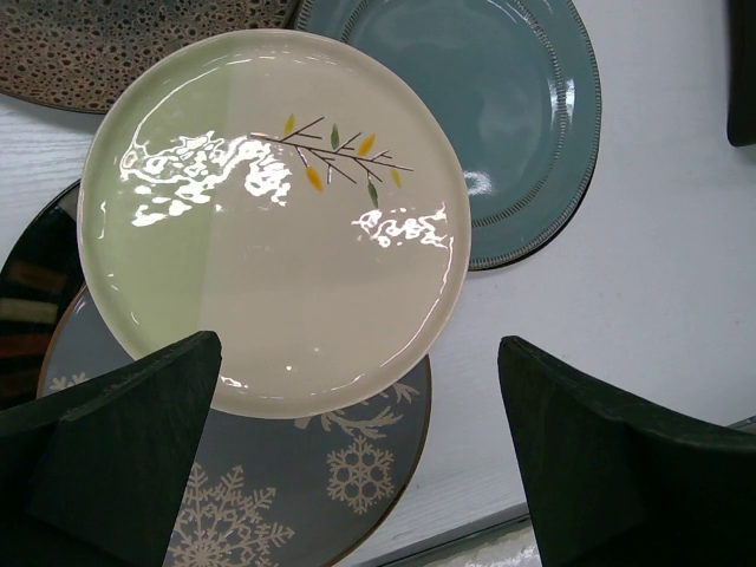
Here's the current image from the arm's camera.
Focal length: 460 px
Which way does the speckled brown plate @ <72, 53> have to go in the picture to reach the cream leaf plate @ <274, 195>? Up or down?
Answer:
Down.
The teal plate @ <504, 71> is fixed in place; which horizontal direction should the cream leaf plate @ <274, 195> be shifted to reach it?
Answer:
Right.
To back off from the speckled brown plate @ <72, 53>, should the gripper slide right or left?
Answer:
Right.
